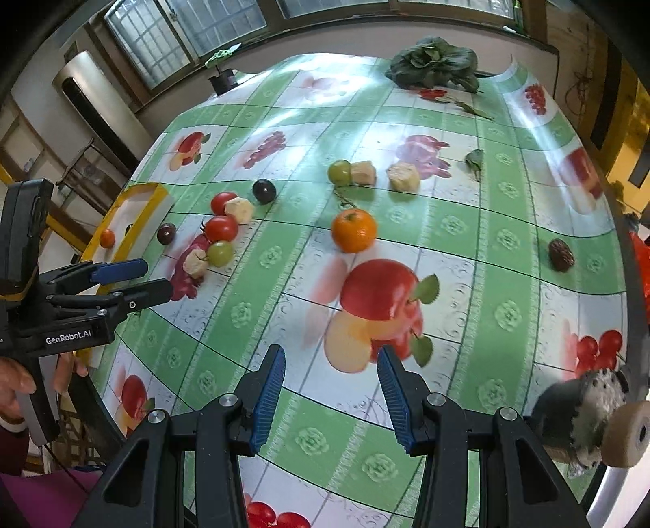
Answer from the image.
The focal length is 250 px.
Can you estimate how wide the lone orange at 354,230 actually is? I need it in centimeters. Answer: 3.6 cm
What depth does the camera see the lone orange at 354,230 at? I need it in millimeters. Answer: 181 mm
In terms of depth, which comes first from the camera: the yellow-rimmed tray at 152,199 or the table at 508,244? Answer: the table
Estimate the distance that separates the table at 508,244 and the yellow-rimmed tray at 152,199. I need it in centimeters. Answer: 43.5 cm
